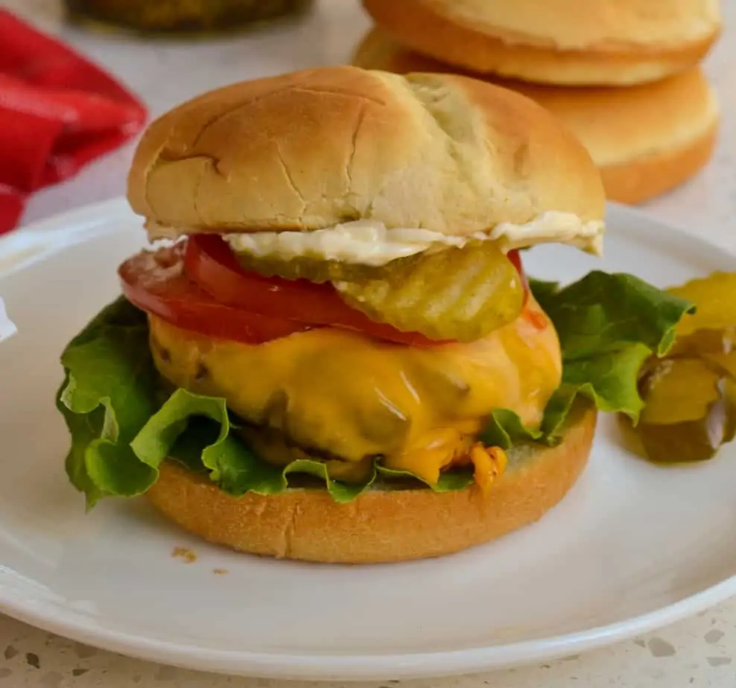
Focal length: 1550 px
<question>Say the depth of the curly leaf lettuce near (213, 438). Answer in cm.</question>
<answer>36.6 cm.</answer>
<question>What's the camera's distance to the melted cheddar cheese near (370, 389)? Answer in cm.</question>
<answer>35.0 cm.</answer>
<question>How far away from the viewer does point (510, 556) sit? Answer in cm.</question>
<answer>36.3 cm.</answer>
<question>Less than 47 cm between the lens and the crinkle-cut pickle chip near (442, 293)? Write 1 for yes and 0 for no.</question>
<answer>1</answer>
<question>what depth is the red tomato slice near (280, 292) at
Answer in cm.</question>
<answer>35.6 cm.</answer>
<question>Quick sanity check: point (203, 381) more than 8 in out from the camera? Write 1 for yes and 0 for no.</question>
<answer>1</answer>
